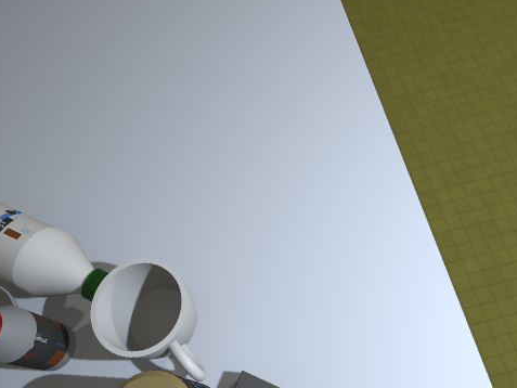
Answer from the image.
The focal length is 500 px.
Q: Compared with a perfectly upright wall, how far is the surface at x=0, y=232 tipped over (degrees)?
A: 82
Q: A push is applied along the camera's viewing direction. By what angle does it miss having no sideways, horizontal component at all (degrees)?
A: 25
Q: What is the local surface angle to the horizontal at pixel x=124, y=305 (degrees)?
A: 82
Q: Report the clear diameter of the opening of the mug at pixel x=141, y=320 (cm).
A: 7
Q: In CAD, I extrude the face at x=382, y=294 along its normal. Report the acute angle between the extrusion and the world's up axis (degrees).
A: 0
